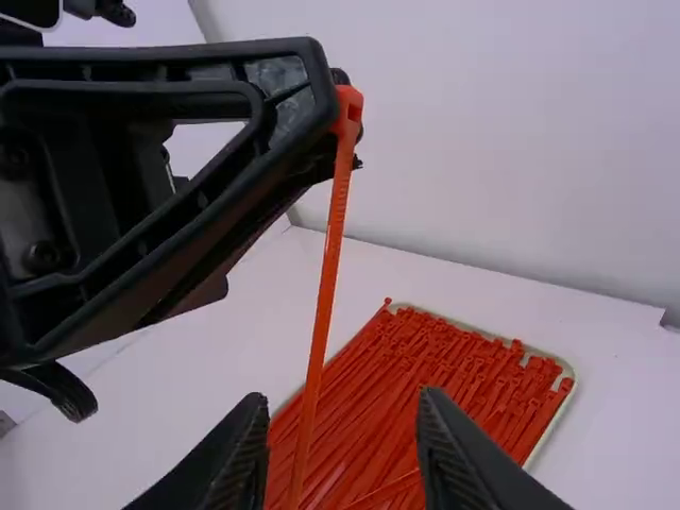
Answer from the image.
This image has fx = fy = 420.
I'd like the distance from the camera to the point at (440, 309). I need it in cm. Reply in plain English.
From the viewpoint of this photo, the point at (440, 309) is 57.1cm away.

How far is it from the point at (440, 273) over to the point at (431, 134)? I need it in cm. Reply in plain English.
The distance from the point at (440, 273) to the point at (431, 134) is 20.6cm.

What's the camera's distance to the point at (389, 415)? I need it in cm. Reply in plain English.
As far as I can tell, the point at (389, 415) is 44.2cm from the camera.

Tell me the distance from the viewpoint to the point at (440, 273). I need it in cm. Reply in plain English.
The range from the camera to the point at (440, 273) is 63.9cm.

If you measured straight from the point at (389, 415) to the point at (271, 205) with a ruler, what would you get? I need it in cm. Reply in plain English.
distance from the point at (389, 415) to the point at (271, 205) is roughly 39.8cm

From the camera, how far is the point at (491, 463)? I need it in cm. Reply in plain English.
The distance between the lens and the point at (491, 463) is 6.0cm.

